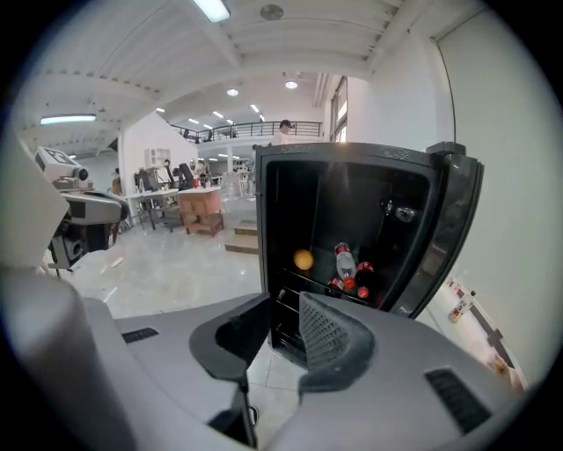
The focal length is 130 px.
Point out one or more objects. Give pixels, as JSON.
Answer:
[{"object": "clear bottle", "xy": [344, 260]}]

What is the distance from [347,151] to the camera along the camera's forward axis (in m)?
0.20

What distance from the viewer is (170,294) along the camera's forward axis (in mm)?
1033

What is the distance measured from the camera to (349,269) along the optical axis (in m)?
0.43

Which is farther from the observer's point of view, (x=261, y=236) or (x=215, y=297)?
(x=215, y=297)

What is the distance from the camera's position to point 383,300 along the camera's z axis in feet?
0.77

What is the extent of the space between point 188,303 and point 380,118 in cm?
312.9

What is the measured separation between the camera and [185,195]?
77.43 inches

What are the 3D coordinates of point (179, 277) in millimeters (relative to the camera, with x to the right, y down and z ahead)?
(-1208, 599, 1266)

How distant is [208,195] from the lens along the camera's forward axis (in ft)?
6.75

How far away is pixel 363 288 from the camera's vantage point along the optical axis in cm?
36.1

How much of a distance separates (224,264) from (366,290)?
1.61 meters

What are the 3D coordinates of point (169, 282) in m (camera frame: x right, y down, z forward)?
(-1.301, 0.636, 1.175)

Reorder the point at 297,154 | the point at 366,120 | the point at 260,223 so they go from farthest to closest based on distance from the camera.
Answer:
the point at 366,120 → the point at 260,223 → the point at 297,154

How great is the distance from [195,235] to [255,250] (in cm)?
134.6

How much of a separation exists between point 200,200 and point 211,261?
1.07 meters

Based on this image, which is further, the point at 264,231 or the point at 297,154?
the point at 264,231

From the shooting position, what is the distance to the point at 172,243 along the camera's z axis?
192.3 cm
